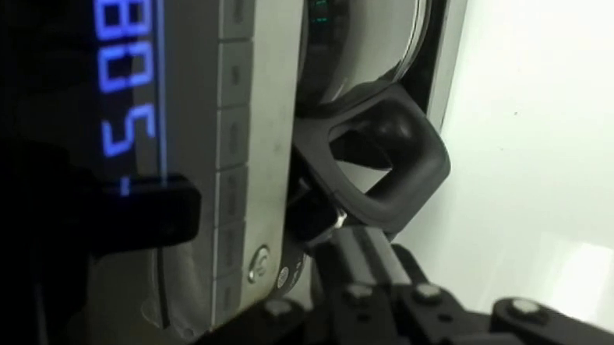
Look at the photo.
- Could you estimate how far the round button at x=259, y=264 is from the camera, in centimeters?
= 17.9
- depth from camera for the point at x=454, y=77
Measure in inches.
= 15.2
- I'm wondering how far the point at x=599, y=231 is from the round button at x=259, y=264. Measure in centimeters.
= 27.5
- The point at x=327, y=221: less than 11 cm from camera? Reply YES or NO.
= NO
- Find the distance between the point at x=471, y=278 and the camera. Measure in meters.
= 0.414
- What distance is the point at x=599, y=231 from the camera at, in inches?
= 14.7
